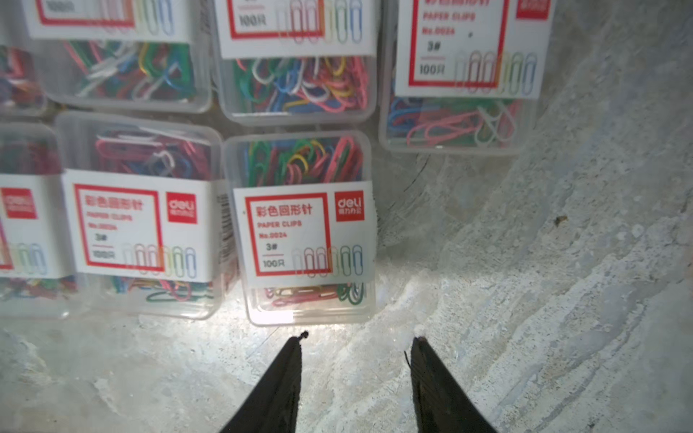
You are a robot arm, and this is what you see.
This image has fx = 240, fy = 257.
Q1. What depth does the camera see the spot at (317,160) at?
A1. About 0.086 metres.

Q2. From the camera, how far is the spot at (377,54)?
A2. Looks like 0.082 metres.

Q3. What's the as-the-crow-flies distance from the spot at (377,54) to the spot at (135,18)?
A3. Somewhere around 0.074 metres.

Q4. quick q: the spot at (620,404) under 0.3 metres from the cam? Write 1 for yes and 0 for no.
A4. 1

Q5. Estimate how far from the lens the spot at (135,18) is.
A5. I'd estimate 0.072 metres.

